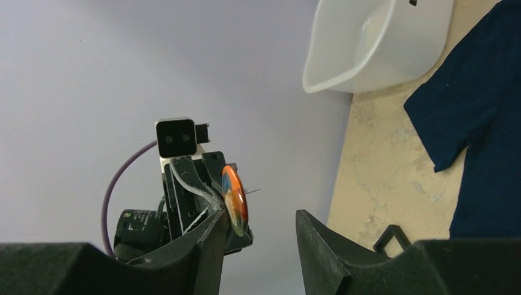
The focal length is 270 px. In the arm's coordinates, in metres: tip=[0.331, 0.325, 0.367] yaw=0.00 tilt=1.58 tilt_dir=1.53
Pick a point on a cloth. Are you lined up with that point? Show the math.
Cloth: at (464, 107)
Where the gripper would land if it went straight down: (261, 216)
Offset right in the picture ≈ 0.012 m
Offset up in the picture ≈ 0.265 m
Picture right, in the arm's axes = (cos(yaw), sin(yaw)) = (cos(0.00), sin(0.00)) = (1.000, 0.000)
Picture up, in the arm's axes = (-sin(yaw), cos(yaw)) = (0.000, 1.000)
Move = offset right · picture right + offset up · picture up = 0.012 · (1.000, 0.000) + 0.265 · (0.000, 1.000) = (0.012, 0.265) m
Target = tip + move = (0.331, 0.325) + (0.012, 0.265) = (0.343, 0.590) m
Length of the move = √(0.012² + 0.265²) = 0.265 m
Lined up (within 0.02 m)? 0.265 ≥ 0.02, so no
